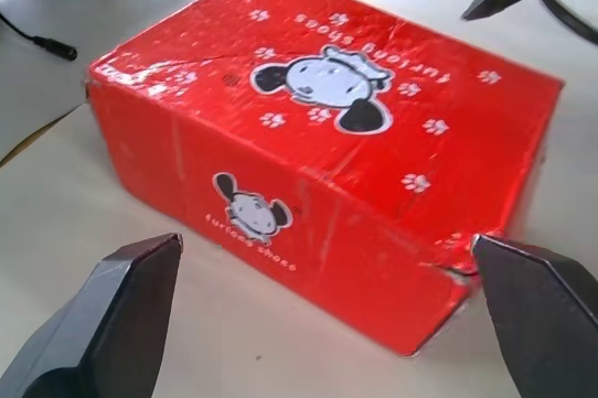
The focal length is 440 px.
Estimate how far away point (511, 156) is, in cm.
19.4
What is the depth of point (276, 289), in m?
0.227
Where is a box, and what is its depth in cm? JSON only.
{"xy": [332, 139], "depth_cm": 18.9}
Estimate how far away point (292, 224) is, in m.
0.195
